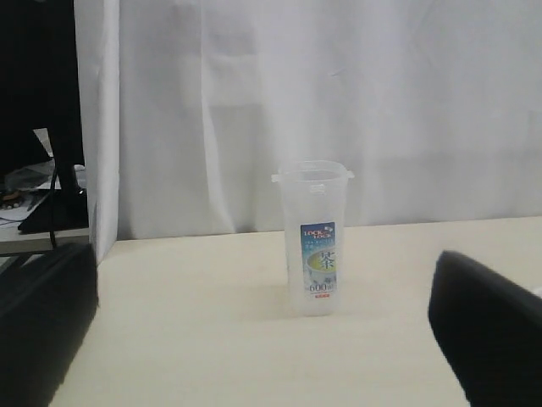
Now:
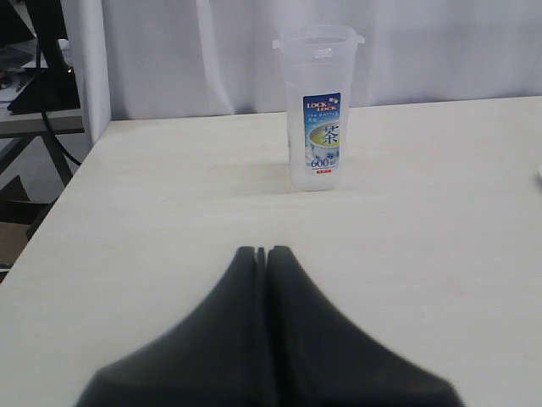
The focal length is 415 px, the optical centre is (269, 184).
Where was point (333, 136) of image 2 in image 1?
[329, 262]
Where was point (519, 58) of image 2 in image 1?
[501, 182]
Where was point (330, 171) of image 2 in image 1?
[328, 296]
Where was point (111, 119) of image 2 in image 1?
[116, 239]
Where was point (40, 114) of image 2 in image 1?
[48, 234]
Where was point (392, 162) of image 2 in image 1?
[389, 284]
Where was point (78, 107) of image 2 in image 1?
[86, 227]
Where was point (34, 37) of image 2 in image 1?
[50, 158]
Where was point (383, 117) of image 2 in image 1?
[378, 237]
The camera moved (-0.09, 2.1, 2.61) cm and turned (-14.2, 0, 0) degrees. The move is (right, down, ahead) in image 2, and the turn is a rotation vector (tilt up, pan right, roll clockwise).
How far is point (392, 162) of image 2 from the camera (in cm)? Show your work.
Match in image 1: (389, 284)
Lens distortion: small
With the camera's turn undone = (389, 284) rotated by (14.2, 0, 0) degrees = (386, 179)
Disparity in y = 179 - 162 = 17 px
Pixels from centre = 179 - 184 = -5 px
Depth = (focal length × move down - pixels from centre × move ahead) / disparity = (415 × 2.1 - (-5) × 2.61) / 17 = (871.5 - (-13.05)) / 17 = 884.55 / 17 = 52.0 cm
